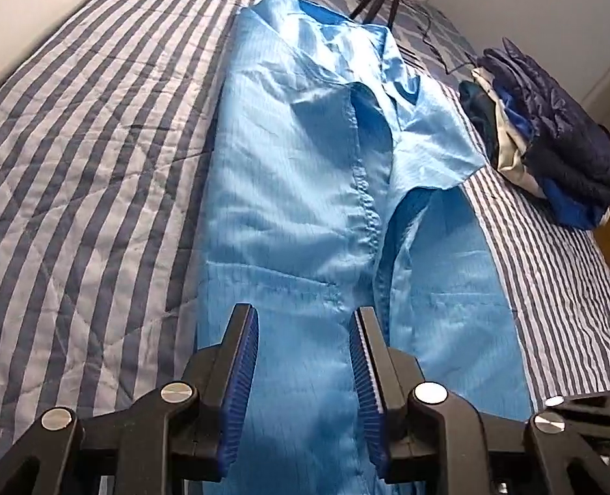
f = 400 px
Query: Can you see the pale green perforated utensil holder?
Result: no
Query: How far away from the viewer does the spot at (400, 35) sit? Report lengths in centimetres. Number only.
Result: 86.9
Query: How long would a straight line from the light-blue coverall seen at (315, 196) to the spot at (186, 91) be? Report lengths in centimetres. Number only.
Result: 16.5
